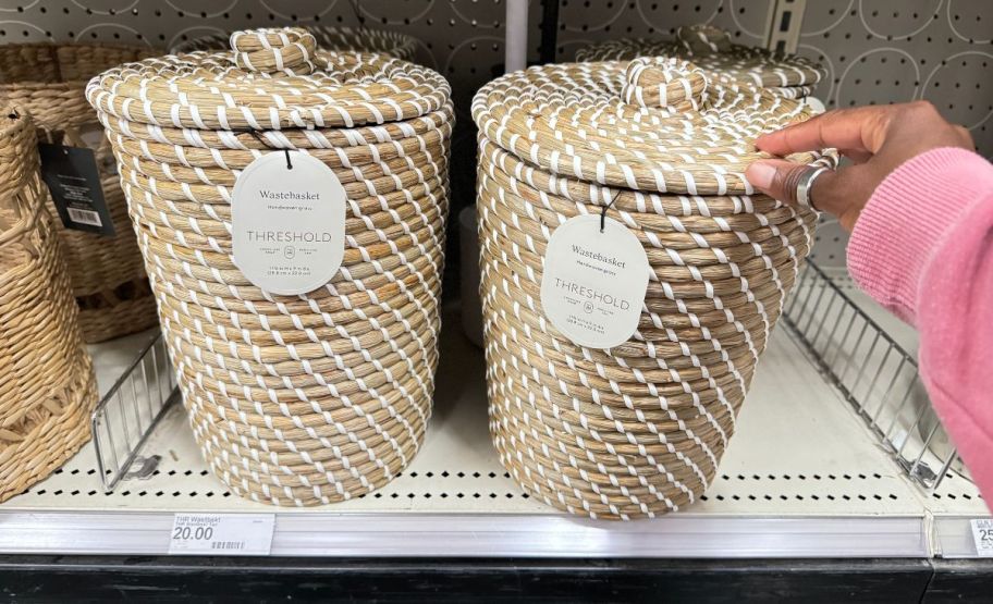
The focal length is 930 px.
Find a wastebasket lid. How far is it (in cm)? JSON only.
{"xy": [269, 86], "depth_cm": 63.2}
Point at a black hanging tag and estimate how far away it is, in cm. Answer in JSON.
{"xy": [75, 187], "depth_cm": 78.6}
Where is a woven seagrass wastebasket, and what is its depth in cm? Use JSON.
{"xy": [326, 339], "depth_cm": 67.9}
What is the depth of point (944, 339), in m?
0.488
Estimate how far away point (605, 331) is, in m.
0.627
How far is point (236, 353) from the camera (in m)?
0.678
